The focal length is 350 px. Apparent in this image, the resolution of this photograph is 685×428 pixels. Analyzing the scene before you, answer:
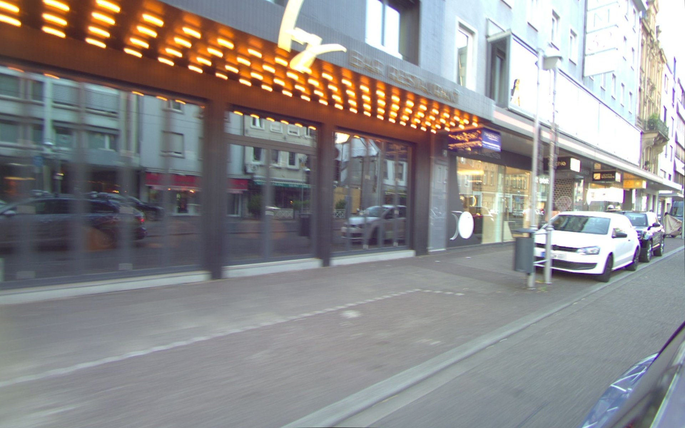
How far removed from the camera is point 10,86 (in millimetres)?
4746

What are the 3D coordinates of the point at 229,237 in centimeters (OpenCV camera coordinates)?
(-196, 47, 639)

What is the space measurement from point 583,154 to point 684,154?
151ft

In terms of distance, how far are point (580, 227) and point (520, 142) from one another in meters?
3.43

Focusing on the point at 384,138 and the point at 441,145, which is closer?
the point at 384,138

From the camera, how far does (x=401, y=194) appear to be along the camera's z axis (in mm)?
9894

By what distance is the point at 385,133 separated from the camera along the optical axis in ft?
28.9

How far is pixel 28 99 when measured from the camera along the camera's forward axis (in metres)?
4.61

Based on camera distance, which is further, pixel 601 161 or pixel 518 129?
pixel 601 161

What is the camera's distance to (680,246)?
15.2 meters

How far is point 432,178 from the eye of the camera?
400 inches

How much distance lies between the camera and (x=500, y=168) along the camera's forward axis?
13186mm

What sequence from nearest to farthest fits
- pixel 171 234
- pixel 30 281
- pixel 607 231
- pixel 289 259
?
1. pixel 30 281
2. pixel 171 234
3. pixel 289 259
4. pixel 607 231

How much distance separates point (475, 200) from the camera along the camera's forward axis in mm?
22728

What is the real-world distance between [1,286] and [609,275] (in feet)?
34.4

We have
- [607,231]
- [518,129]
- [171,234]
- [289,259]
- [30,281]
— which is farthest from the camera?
[518,129]

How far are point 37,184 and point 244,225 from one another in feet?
12.6

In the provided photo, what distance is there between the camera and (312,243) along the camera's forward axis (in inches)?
302

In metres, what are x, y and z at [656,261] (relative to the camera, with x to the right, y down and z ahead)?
(9.69, 1.52, 10.78)

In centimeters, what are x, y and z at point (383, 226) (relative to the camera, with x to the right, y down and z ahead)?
(136, 48, 1055)

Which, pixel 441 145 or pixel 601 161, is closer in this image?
pixel 441 145

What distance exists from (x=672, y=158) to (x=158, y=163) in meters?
51.9

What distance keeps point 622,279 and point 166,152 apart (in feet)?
31.6
